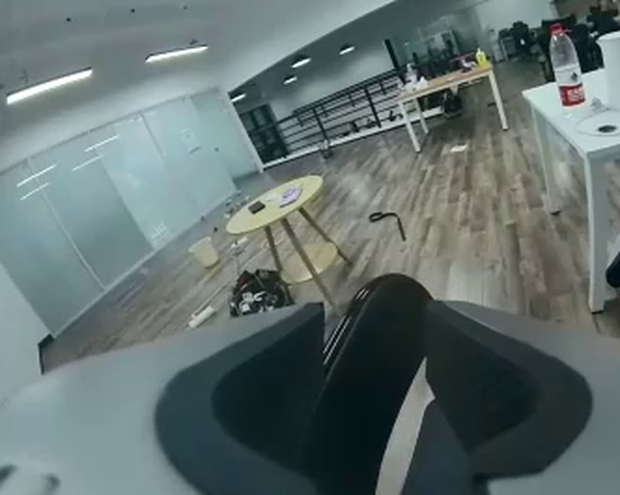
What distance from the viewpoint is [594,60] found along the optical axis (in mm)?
1317

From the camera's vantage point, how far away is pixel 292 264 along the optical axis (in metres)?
1.836

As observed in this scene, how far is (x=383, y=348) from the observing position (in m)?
0.344

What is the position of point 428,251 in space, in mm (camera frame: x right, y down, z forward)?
(735, 47, 1695)

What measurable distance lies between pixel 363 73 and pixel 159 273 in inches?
194.86

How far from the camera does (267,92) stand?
556.9cm

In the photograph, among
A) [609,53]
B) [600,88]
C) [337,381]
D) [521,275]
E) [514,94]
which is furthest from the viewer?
[514,94]

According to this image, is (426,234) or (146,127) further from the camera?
(146,127)

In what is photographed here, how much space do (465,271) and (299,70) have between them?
5.336 m

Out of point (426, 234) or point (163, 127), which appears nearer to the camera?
point (426, 234)

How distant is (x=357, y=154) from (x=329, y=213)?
1.922 metres

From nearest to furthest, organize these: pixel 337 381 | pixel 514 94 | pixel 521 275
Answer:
pixel 337 381 → pixel 521 275 → pixel 514 94

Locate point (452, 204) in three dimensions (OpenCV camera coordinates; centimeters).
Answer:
(106.7, -28.9, 193.2)

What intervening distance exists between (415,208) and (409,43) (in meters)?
4.251

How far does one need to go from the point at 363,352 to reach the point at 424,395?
945 millimetres

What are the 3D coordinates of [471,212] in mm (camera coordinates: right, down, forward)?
(1115, -206, 1753)

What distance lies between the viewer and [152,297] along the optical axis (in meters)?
3.204

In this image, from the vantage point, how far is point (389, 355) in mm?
352

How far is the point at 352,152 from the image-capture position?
453.1 centimetres

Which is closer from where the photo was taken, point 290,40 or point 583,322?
point 583,322

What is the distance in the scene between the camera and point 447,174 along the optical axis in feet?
7.713

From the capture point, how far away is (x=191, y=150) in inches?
203.99

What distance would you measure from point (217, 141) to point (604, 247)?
20.238 ft
